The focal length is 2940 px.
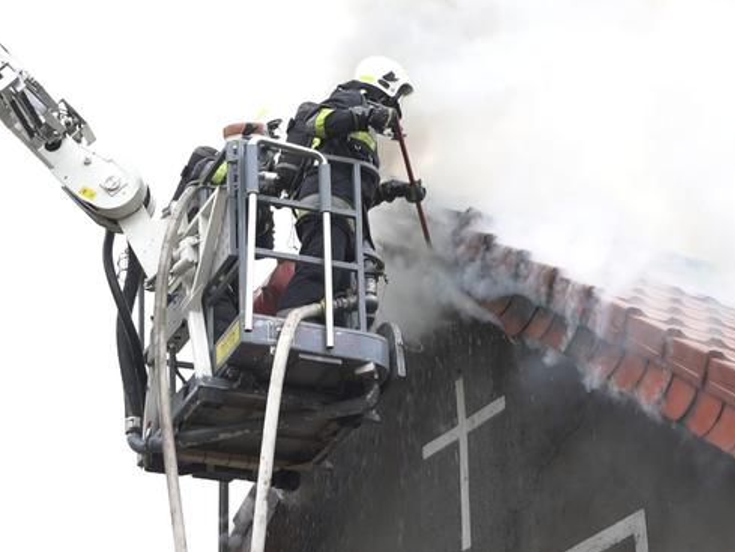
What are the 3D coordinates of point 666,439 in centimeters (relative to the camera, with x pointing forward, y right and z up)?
(1317, 134, -73)

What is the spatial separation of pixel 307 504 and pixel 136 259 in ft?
11.0

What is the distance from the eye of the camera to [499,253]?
14.9 meters

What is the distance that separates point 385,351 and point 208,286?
3.48ft

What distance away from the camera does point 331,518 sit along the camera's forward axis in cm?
1836

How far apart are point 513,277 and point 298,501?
5085mm

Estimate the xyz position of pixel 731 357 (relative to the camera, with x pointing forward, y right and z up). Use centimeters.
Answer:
(1169, 145, -32)

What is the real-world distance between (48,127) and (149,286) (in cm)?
141

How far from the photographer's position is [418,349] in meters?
17.6

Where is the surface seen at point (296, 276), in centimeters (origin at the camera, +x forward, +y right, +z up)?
(1426, -34, 0)

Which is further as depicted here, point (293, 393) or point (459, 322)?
point (459, 322)

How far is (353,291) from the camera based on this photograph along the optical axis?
1420cm

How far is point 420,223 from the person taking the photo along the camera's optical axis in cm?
1686

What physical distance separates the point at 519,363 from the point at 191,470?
6.57ft

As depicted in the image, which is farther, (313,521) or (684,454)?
(313,521)

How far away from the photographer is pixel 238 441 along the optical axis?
15728 mm

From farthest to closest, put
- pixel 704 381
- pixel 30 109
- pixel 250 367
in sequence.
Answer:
pixel 30 109
pixel 250 367
pixel 704 381

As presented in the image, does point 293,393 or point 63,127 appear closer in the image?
point 293,393

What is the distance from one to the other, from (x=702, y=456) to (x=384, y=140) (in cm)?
554

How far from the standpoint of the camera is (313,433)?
15.5 m

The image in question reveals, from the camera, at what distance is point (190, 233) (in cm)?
1499

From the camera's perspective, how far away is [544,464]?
14.6m

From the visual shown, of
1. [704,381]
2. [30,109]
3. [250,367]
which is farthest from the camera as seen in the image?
[30,109]
